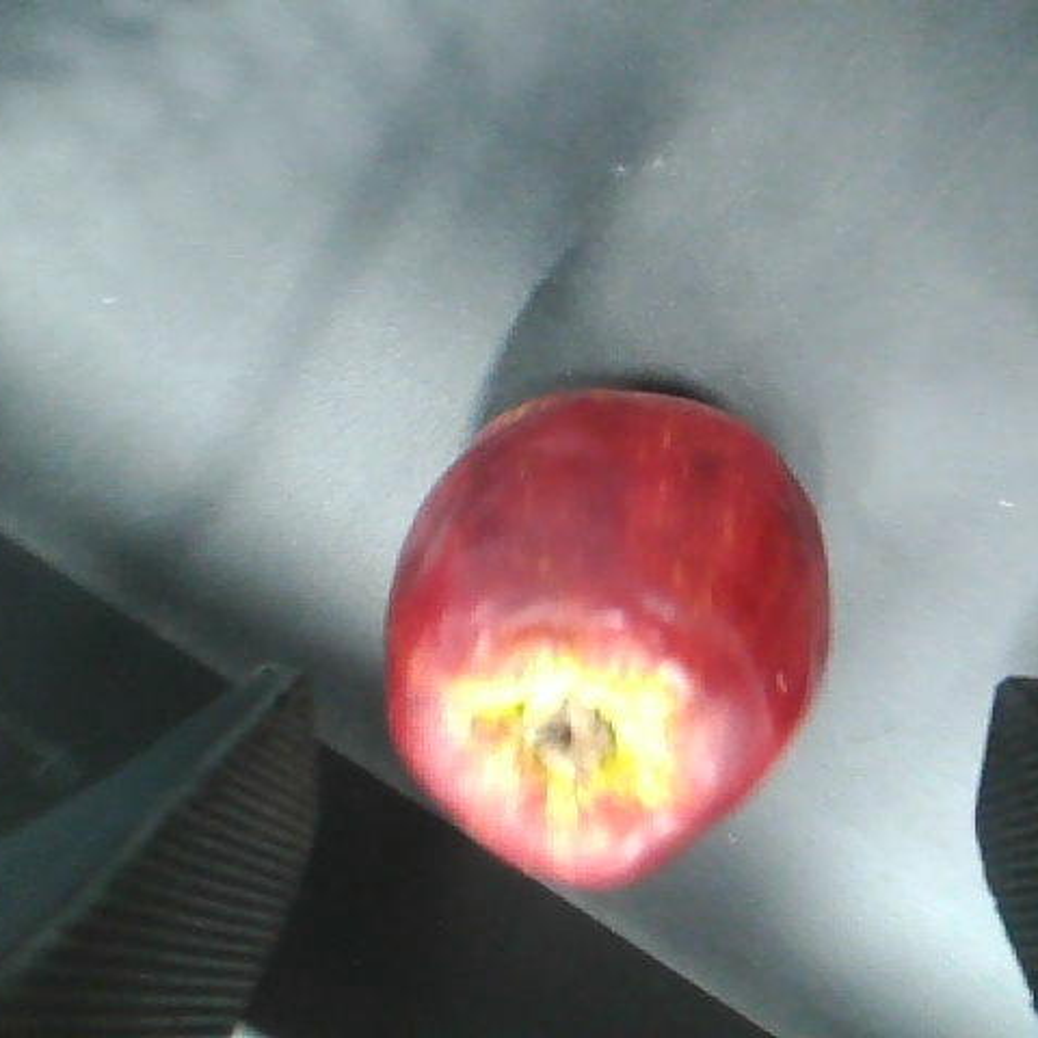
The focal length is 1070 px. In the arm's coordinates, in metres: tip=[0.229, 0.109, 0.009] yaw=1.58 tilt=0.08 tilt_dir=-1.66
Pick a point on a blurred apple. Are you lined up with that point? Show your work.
Blurred apple: pixel (610, 628)
Going straight down, the gripper lands at: (684, 597)
Gap right in the picture ≈ -0.010 m
Gap up in the picture ≈ -0.004 m
Picture right, in the arm's axes = (cos(yaw), sin(yaw)) = (cos(1.58), sin(1.58)) = (-0.009, 1.000)
Picture up, in the arm's axes = (-sin(yaw), cos(yaw)) = (-1.000, -0.009)
Move = gap right × picture right + gap up × picture up = -0.010 × (-0.009, 1.000) + (-0.004) × (-1.000, -0.009) = (0.004, -0.010) m
Goal = tip + move = (0.229, 0.109) + (0.004, -0.010) = (0.233, 0.099) m
Length of the move = √(0.004² + (-0.010)²) = 0.011 m
Lined up (within 0.02 m)? 0.011 < 0.02, so yes
